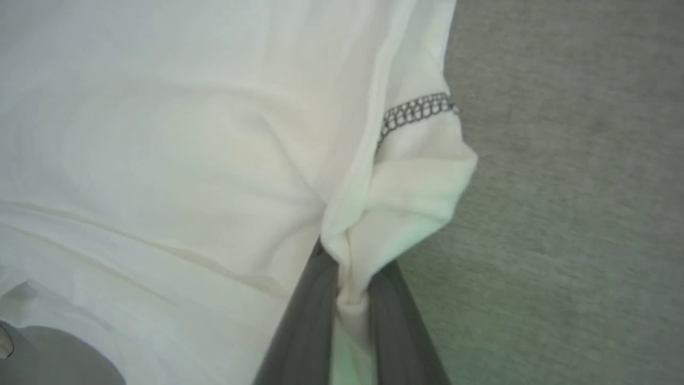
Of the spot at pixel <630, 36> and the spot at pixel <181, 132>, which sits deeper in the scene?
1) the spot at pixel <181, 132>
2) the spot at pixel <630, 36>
1
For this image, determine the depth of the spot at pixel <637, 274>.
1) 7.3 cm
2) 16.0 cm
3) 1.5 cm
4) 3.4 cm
1
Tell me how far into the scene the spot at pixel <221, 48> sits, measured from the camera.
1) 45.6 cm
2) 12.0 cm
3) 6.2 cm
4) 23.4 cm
2
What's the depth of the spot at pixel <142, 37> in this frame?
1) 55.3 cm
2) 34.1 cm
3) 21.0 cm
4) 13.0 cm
4
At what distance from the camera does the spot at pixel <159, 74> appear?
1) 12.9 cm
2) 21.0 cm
1
